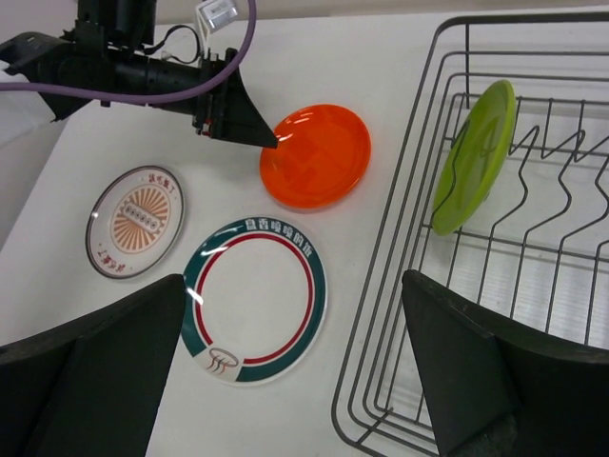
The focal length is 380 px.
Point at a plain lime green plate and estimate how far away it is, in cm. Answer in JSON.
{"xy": [481, 147], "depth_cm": 33.2}
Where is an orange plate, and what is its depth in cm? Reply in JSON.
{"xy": [320, 159], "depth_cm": 49.5}
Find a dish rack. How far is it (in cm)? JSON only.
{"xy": [529, 256], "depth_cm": 37.9}
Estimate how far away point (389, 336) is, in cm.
39.9
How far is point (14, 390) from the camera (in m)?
0.063
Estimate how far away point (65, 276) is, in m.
0.584
